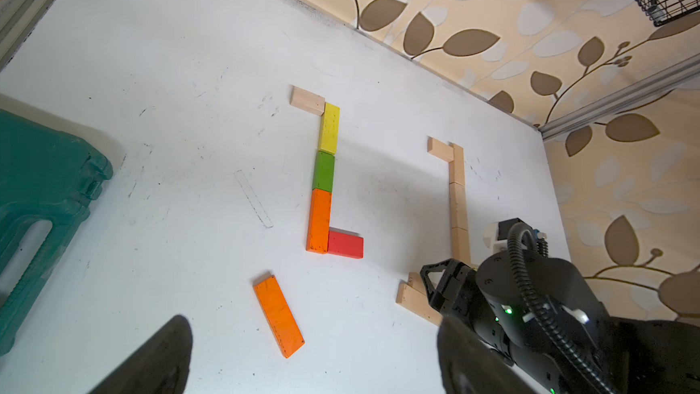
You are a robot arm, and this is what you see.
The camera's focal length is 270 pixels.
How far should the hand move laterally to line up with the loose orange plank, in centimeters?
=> left by 4.7
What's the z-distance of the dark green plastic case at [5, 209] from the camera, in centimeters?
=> 23.4
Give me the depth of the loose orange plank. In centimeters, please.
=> 34.2
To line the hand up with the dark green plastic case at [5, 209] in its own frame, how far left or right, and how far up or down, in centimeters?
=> left by 27.0 and down by 4.0
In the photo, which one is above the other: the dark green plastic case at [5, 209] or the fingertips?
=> the dark green plastic case at [5, 209]
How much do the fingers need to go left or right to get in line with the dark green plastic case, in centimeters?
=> left by 27.0
